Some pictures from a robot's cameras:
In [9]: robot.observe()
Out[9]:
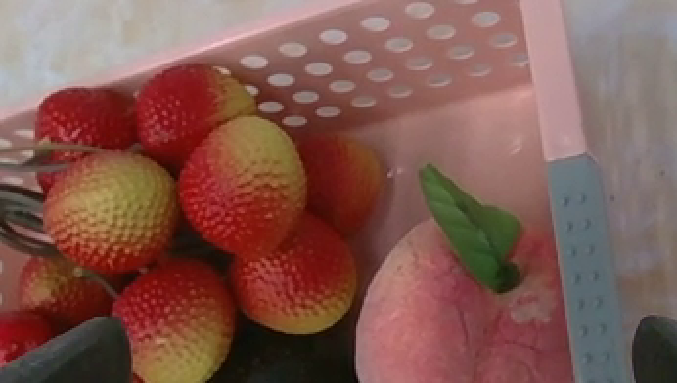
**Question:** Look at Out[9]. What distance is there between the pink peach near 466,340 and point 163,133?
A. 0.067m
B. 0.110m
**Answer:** B.

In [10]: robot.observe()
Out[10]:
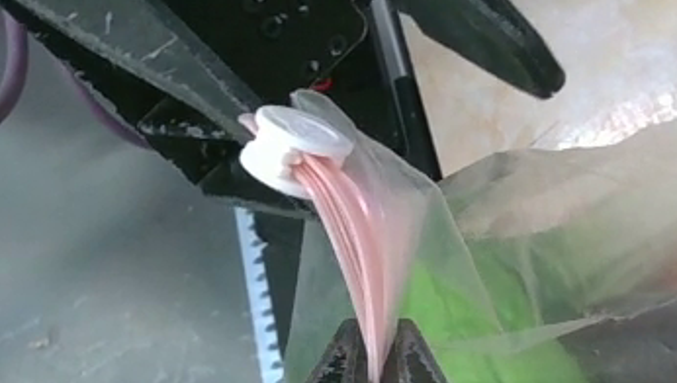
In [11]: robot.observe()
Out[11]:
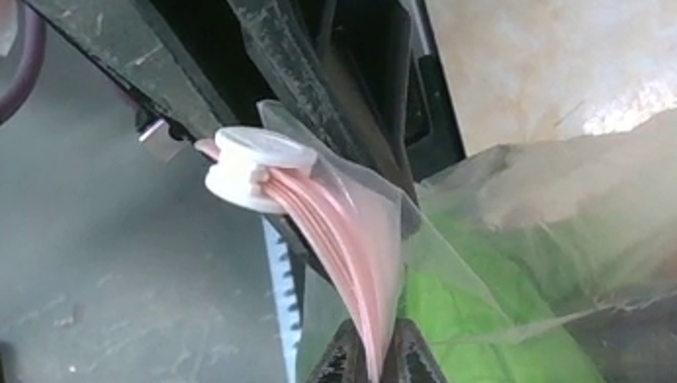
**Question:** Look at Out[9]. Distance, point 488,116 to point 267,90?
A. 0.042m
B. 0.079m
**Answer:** B.

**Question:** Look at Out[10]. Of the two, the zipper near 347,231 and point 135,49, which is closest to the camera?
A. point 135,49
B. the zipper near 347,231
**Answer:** B.

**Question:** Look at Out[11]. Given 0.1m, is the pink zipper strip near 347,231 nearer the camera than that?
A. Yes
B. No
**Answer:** B.

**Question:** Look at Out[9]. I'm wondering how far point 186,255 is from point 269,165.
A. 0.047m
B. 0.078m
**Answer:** A.

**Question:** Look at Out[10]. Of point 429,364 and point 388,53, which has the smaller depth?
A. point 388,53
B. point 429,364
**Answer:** B.

